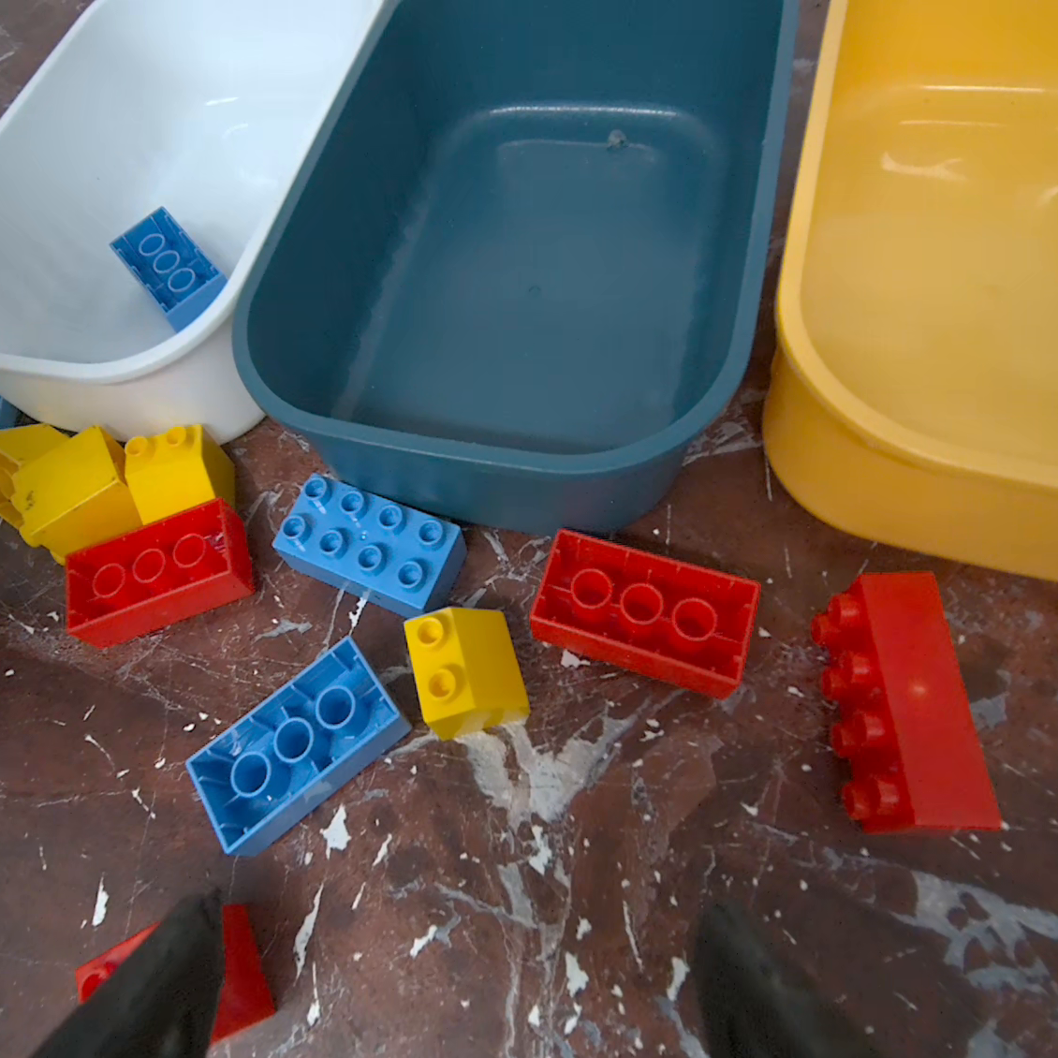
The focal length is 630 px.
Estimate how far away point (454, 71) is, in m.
0.305
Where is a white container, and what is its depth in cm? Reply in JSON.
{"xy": [41, 194], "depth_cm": 30.1}
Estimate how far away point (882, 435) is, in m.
0.159
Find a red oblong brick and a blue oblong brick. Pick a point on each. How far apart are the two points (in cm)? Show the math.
Red oblong brick: pixel (156, 575), depth ≈ 23.2 cm
Blue oblong brick: pixel (368, 544), depth ≈ 22.6 cm
Offset in the image plane ≈ 7.9 cm
Depth offset = 23.2 - 22.6 = 0.6 cm
Total distance = √(offset in the image plane² + depth offset²) = √(7.9² + 0.6²) = 7.9 cm
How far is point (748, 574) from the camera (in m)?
0.219
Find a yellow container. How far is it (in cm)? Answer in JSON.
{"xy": [1035, 290], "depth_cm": 23.9}
